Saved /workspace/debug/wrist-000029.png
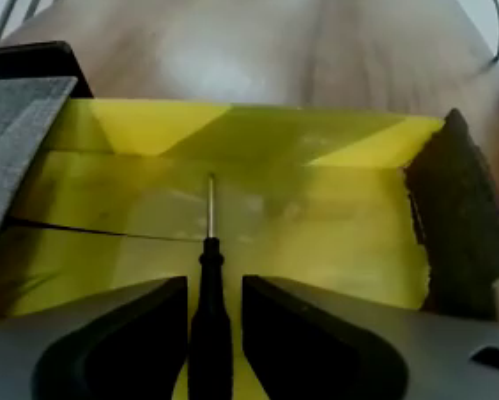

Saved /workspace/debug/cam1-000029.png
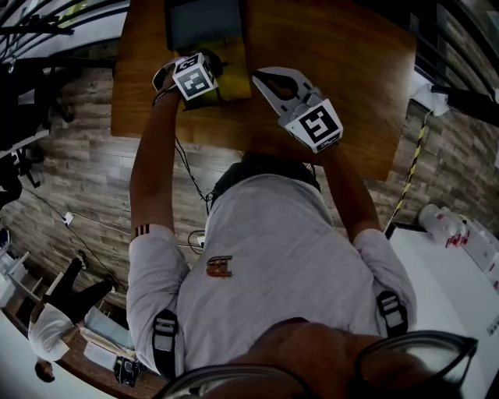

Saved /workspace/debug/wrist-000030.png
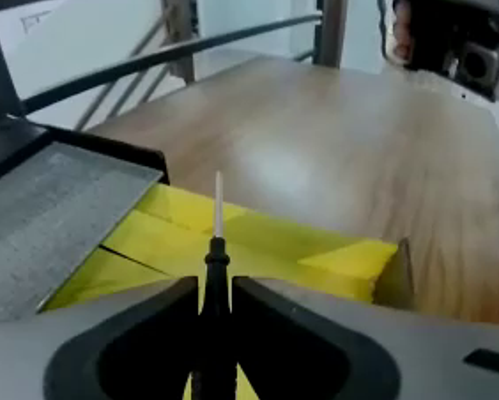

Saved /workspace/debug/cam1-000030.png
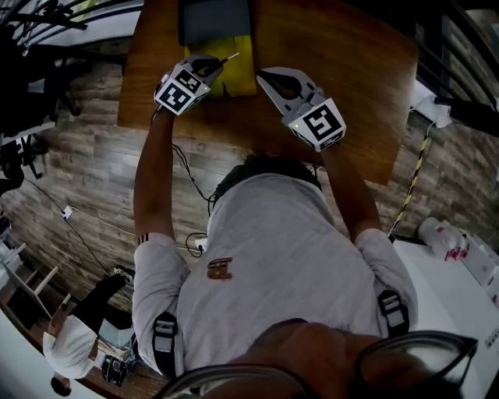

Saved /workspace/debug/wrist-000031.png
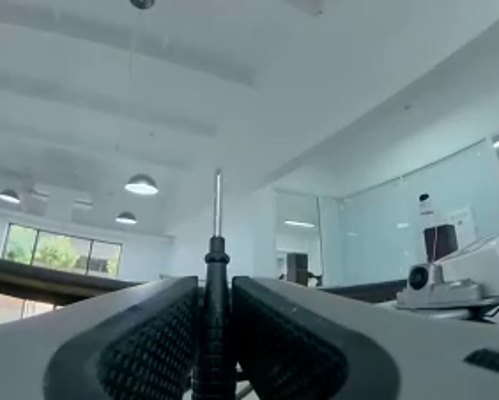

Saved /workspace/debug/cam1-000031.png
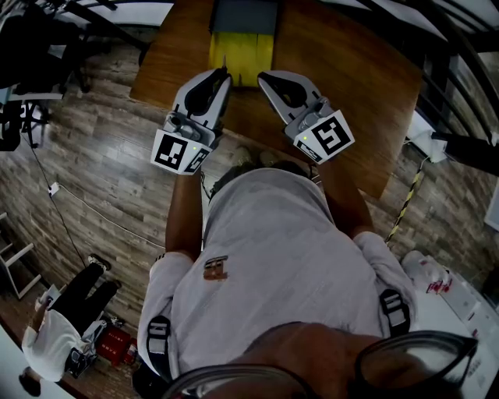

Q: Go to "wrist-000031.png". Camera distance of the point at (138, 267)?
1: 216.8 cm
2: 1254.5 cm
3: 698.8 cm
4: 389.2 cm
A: 3: 698.8 cm
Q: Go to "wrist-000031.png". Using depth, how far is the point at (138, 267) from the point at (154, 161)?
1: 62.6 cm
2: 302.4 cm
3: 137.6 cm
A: 2: 302.4 cm
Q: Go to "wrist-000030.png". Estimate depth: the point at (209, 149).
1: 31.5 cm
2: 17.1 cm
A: 1: 31.5 cm
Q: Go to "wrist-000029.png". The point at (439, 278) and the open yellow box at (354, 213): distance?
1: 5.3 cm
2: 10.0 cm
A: 1: 5.3 cm
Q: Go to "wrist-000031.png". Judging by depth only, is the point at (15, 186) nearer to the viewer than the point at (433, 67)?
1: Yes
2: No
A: 2: No
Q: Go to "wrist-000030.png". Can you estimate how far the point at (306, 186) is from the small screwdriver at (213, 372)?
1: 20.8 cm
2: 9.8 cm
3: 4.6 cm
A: 1: 20.8 cm
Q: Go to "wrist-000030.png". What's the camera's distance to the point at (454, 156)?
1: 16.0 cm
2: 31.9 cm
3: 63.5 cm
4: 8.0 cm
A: 2: 31.9 cm
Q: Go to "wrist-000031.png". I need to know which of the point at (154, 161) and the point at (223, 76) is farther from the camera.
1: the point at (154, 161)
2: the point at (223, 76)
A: 1: the point at (154, 161)
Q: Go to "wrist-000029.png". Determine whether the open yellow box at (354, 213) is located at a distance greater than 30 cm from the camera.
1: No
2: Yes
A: 1: No
